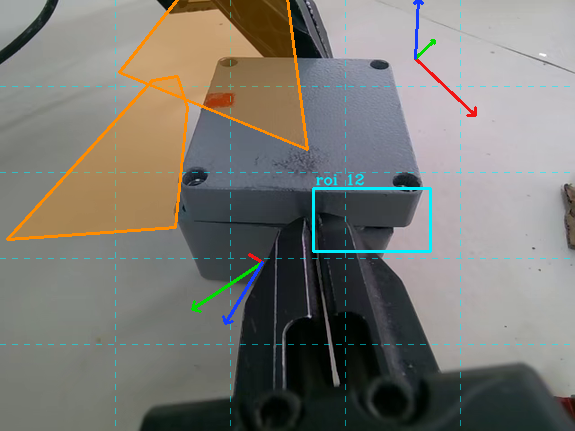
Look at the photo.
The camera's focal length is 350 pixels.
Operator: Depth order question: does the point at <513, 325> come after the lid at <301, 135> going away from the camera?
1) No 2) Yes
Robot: 2
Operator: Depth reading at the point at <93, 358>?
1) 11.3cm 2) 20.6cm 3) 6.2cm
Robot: 1
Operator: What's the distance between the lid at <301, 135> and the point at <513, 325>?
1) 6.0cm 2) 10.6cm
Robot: 2
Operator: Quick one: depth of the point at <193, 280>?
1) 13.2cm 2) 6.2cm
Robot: 1
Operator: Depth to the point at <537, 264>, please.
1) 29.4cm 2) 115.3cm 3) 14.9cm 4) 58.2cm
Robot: 3
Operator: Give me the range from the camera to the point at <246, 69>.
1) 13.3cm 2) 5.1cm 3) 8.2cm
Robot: 1
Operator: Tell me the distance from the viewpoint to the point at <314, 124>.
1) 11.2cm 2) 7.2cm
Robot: 1
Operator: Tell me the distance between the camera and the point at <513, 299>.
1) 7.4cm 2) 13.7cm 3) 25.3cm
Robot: 2
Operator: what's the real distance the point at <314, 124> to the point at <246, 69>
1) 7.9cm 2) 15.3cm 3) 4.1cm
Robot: 3
